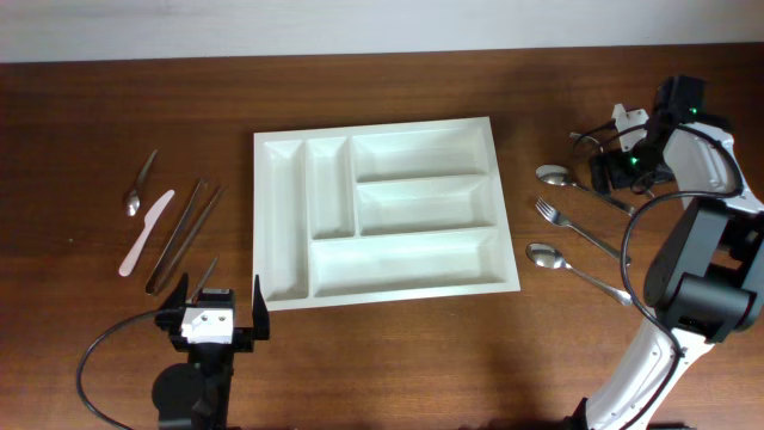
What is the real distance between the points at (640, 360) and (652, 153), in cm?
31.5
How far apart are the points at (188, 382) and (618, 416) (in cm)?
50.0
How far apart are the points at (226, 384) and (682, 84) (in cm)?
73.4
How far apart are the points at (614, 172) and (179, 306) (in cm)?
68.7
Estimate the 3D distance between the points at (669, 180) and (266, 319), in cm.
65.5
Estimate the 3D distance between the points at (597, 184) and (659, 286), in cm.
36.0
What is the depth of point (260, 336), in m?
0.76
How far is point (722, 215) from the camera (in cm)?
52.2
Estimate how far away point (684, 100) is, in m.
0.76
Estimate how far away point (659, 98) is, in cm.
79.6
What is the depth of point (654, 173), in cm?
81.9
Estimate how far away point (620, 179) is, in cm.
86.6
